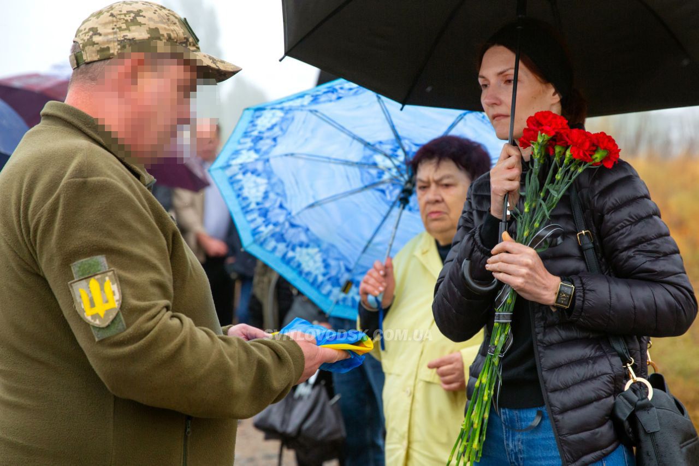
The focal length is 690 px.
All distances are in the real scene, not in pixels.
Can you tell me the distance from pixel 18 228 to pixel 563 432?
150 centimetres

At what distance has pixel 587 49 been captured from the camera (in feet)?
8.29

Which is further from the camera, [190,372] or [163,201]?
[163,201]

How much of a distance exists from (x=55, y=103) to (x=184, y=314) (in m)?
0.58

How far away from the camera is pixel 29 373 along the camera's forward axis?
1.51 m

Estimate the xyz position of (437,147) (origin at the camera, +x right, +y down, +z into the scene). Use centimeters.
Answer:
(43, -41, 332)

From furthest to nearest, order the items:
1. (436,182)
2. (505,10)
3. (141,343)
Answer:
(436,182) → (505,10) → (141,343)

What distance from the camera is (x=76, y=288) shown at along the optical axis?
1403mm

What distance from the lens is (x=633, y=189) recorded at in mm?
2010

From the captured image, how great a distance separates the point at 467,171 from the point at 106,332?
2233mm

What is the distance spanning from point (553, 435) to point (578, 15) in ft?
4.69

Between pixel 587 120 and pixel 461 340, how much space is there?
11.1 ft

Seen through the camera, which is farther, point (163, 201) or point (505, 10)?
point (163, 201)

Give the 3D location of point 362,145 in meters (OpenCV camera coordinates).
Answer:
(0.07, -0.45, 3.56)

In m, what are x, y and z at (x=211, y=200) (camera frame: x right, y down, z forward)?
(-1.20, -0.28, 5.99)

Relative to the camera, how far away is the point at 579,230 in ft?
6.66

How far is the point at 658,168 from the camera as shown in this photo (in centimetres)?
461

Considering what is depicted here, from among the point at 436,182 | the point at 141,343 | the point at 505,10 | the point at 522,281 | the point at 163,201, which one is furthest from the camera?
the point at 163,201

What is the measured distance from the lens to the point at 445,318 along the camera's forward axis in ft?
7.47

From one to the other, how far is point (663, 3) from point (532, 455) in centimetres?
150

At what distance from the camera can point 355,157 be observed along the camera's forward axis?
359 centimetres

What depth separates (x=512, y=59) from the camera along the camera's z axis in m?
2.25

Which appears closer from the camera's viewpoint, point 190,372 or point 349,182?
point 190,372
